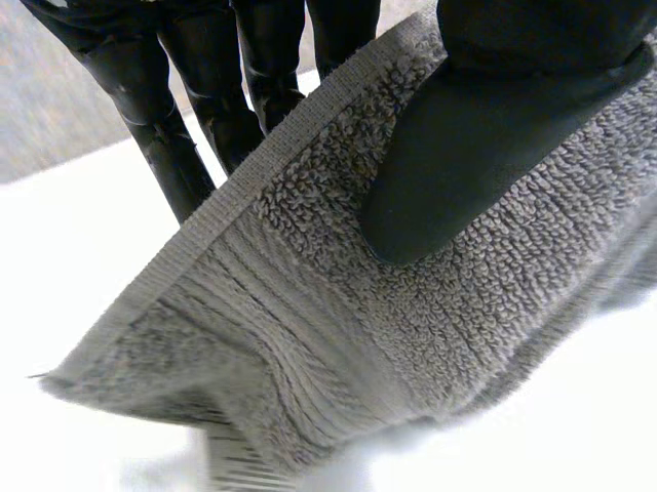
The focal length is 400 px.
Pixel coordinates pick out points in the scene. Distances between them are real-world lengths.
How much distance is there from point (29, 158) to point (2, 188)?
0.178 feet

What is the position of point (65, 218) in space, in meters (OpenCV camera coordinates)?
(-0.292, -0.034, 0.441)

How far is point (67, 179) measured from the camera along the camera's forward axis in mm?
535

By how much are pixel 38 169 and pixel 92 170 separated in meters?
0.109

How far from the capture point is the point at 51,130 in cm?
56.7

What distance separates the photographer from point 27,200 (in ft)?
1.659

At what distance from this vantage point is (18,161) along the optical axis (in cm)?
56.5

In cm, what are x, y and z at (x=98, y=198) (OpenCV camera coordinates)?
(-27.0, -6.0, 46.6)

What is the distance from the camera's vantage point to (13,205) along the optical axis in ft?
1.649

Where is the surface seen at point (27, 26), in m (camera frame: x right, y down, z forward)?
(-0.382, -0.283, 0.506)

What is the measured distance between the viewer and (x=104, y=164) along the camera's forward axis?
0.551 meters

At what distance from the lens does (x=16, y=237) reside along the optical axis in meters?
0.427

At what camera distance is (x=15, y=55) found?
20.23 inches

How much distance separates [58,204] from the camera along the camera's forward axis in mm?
477
